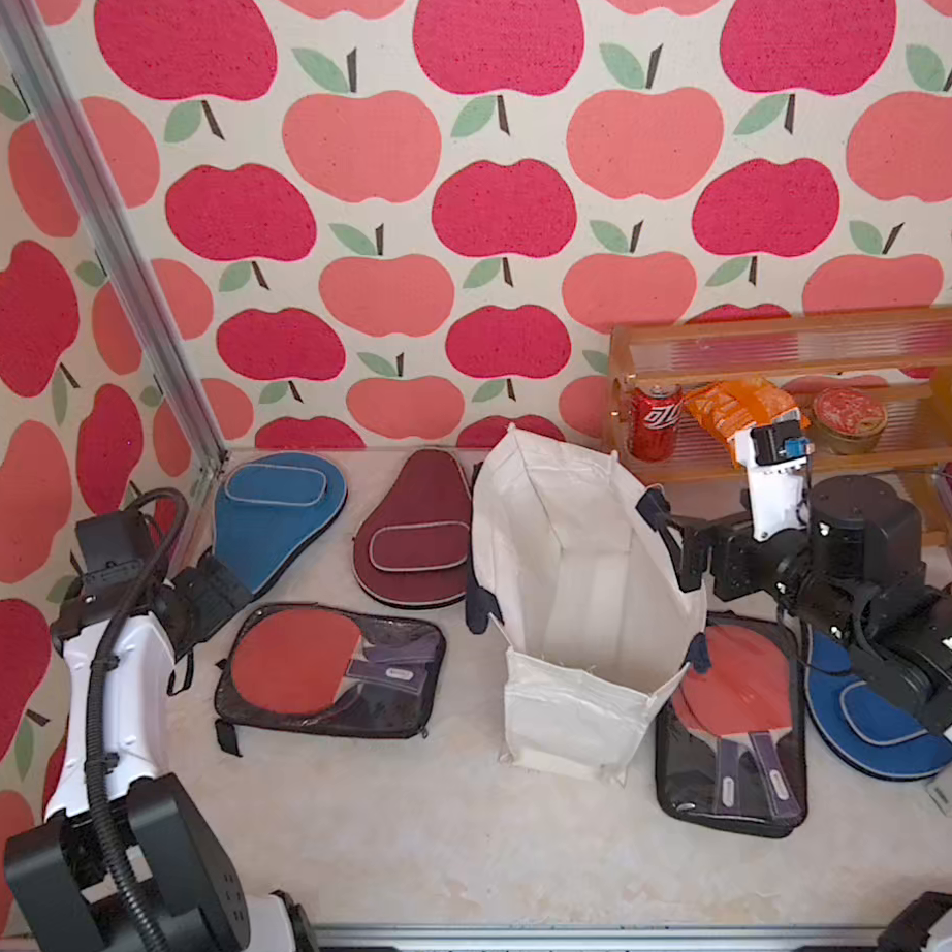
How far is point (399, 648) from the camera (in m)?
0.98
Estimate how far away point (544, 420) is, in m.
1.22
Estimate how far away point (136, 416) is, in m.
1.06
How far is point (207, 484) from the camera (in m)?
1.26
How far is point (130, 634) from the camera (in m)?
0.55
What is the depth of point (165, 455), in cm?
110.9
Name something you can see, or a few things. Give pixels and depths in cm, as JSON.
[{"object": "white canvas tote bag", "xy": [565, 576], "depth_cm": 106.3}, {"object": "maroon paddle case", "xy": [416, 531], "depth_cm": 106.7}]
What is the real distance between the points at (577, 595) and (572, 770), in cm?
24.5
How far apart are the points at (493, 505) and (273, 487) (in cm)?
40.9
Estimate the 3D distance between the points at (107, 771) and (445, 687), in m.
0.55
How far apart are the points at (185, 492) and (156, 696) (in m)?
0.75
